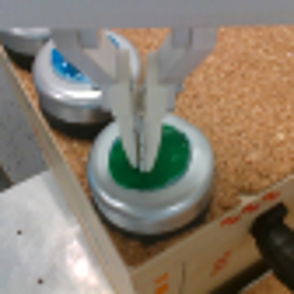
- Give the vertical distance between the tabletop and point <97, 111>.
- Around 2.9cm.
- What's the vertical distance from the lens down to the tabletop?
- Around 19.2cm.
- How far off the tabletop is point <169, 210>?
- Around 3.0cm.
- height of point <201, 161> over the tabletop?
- Around 3.3cm.
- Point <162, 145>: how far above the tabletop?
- Around 4.1cm.
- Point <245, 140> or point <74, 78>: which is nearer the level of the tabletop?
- Point <245, 140>.
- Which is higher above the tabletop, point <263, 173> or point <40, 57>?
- Point <40, 57>.
